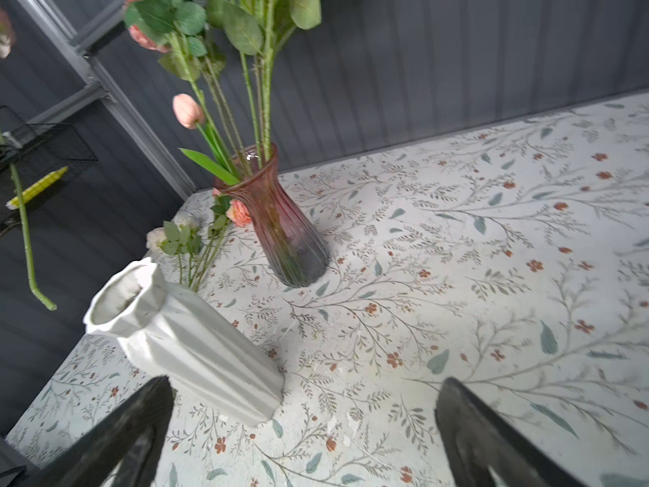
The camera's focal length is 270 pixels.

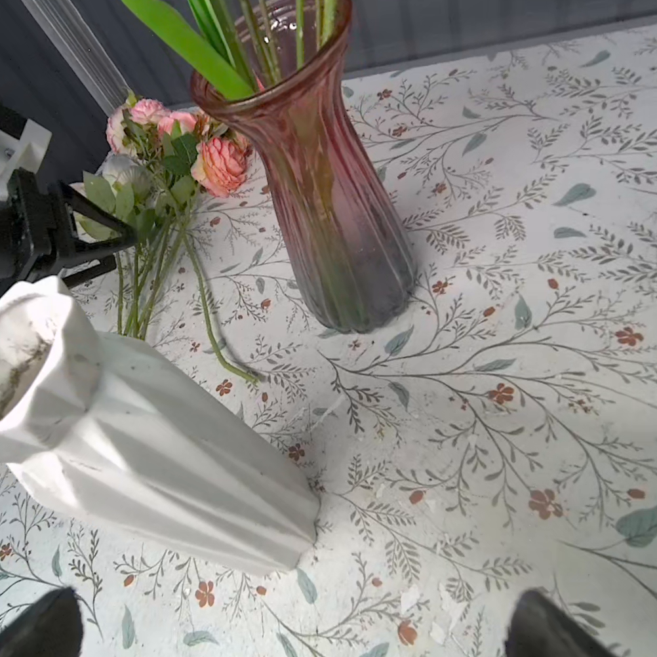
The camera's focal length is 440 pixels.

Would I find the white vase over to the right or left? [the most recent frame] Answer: Left.
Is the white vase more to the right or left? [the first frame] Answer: Left.
